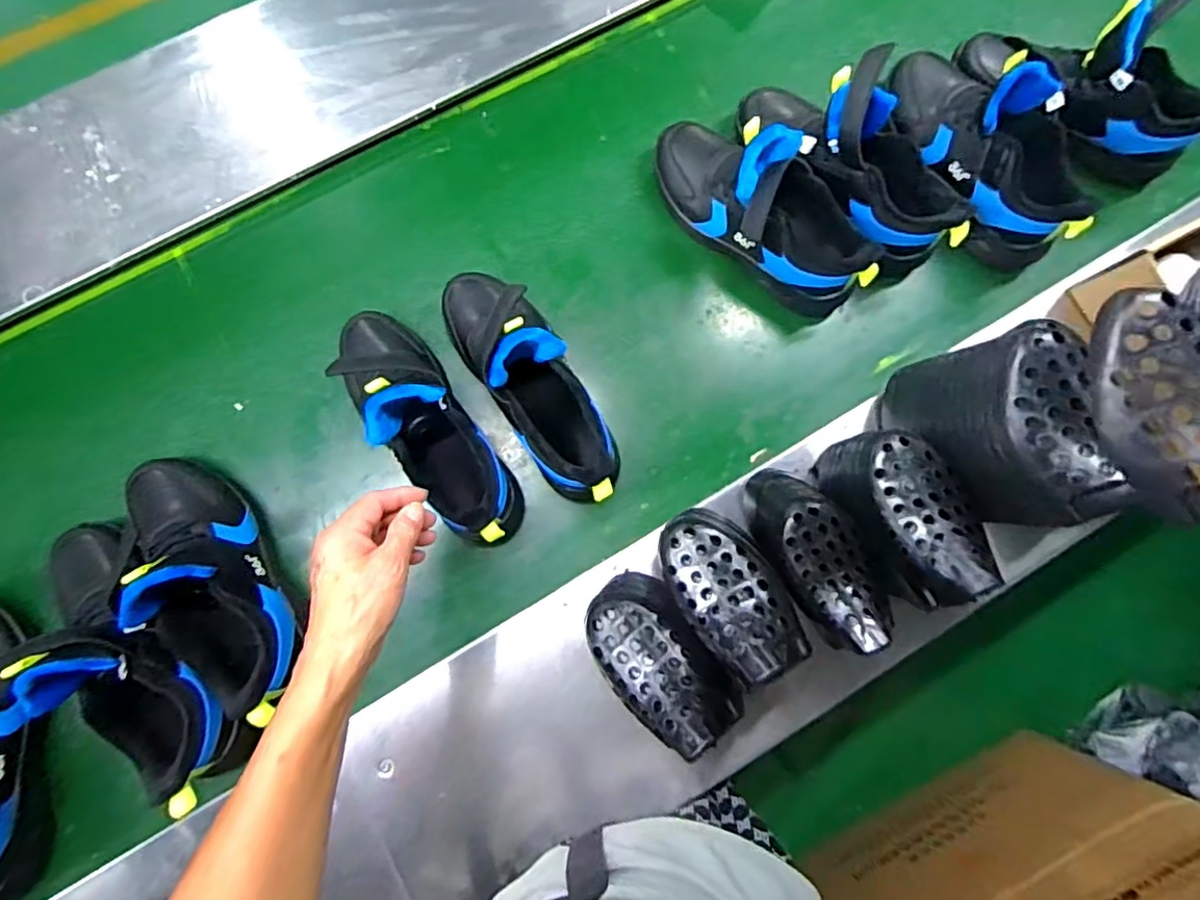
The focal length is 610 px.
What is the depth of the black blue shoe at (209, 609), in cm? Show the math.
Opposite edges: (227, 476), (227, 717)
True size across the line of sight ≈ 23.1 cm
Size in pixels = 717 − 476 = 241 px
Distance = focal length × true size / size in pixels = 610 × 23.1 / 241 = 58.5 cm
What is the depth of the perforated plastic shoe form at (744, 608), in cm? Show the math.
Opposite edges: (676, 516), (783, 674)
True size across the line of sight ≈ 15.2 cm
Size in pixels = √((783 − 676)² + (674 − 516)²) = 191 px
Distance = focal length × true size / size in pixels = 610 × 15.2 / 191 = 48.5 cm
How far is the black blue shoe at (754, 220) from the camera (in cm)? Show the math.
Opposite edges: (675, 122), (843, 303)
True size across the line of sight ≈ 27.1 cm
Size in pixels = √((843 − 675)² + (303 − 122)²) = 247 px
Distance = focal length × true size / size in pixels = 610 × 27.1 / 247 = 66.9 cm
